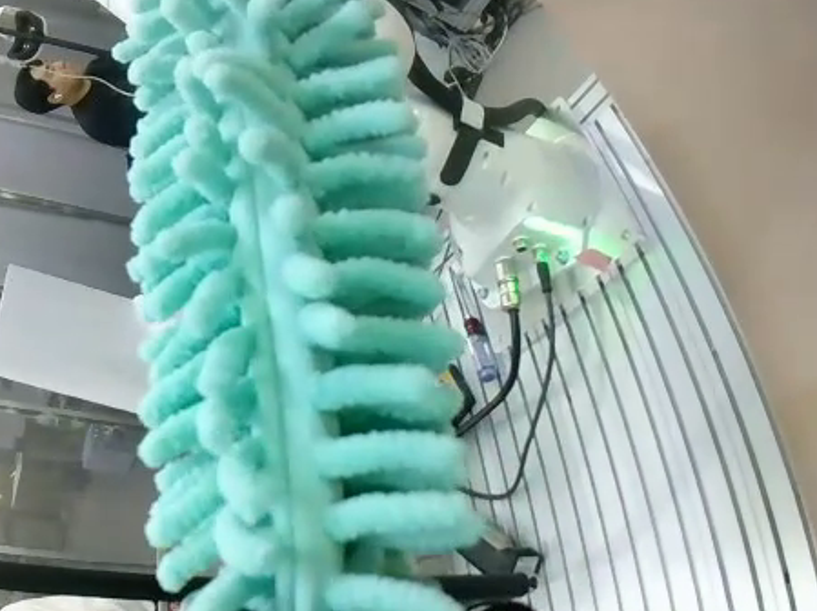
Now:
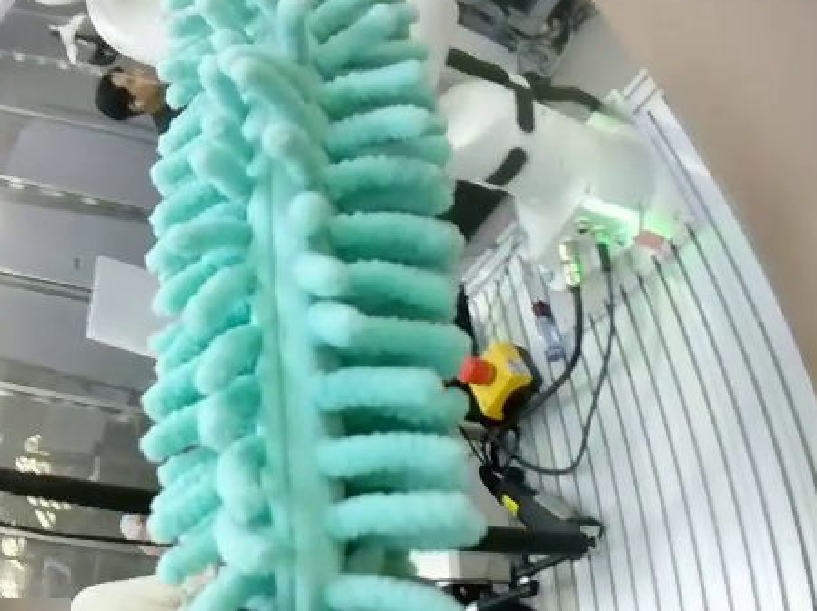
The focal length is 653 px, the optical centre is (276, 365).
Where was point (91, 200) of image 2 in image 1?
[9, 195]
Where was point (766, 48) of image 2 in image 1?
[738, 65]
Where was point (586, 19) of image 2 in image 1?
[522, 14]
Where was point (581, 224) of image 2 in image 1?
[520, 242]
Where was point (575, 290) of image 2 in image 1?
[512, 310]
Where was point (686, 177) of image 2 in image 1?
[636, 193]
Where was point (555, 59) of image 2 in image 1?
[488, 55]
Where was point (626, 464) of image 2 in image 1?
[567, 492]
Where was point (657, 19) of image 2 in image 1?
[614, 26]
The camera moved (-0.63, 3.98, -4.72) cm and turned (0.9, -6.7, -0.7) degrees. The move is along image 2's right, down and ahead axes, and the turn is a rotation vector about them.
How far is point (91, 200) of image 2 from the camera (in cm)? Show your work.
Same point in image 1: (9, 195)
Lens distortion: too large to triangulate
Estimated depth ≈ 329.0 cm
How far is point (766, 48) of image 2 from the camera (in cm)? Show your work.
Same point in image 1: (738, 65)
Lens distortion: too large to triangulate
Estimated depth ≈ 36.3 cm
